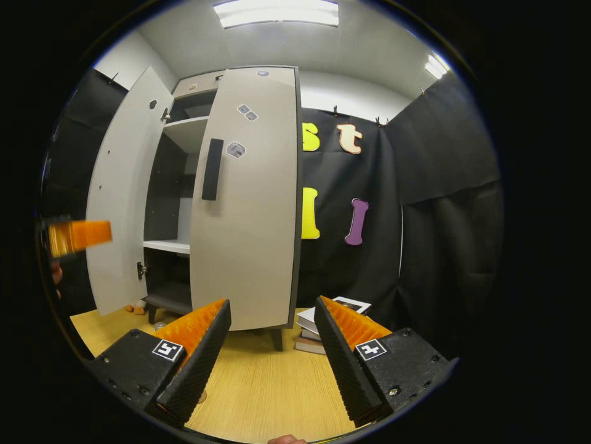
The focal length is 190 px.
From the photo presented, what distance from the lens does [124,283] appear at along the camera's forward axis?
31.0 cm

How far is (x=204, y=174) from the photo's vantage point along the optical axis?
311 millimetres

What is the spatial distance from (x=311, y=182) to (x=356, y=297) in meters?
0.817

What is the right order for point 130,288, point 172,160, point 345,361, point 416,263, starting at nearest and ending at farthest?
point 345,361 < point 130,288 < point 172,160 < point 416,263

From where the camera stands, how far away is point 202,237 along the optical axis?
313mm

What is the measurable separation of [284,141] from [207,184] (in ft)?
0.757

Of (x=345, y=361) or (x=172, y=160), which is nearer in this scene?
(x=345, y=361)

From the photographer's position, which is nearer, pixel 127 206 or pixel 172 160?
pixel 127 206

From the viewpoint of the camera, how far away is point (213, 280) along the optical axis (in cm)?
31.7

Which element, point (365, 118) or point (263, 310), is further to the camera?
point (365, 118)

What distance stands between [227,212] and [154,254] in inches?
16.08

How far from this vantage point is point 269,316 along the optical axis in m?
0.368

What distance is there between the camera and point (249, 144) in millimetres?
372

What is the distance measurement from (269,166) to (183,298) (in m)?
0.507

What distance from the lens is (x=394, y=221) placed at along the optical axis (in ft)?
3.515

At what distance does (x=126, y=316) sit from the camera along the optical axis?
0.347 metres

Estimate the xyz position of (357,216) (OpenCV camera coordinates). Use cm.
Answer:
(36.1, -4.3, 103.8)

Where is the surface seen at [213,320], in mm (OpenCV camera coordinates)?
(-55, 77, 103)

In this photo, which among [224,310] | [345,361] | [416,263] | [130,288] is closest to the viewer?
[345,361]

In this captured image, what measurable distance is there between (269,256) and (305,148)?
0.828 metres

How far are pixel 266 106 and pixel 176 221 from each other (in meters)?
0.628

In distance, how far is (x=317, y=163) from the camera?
997 mm

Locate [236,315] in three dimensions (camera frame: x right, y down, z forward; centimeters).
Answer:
(-11.9, 22.1, 32.9)
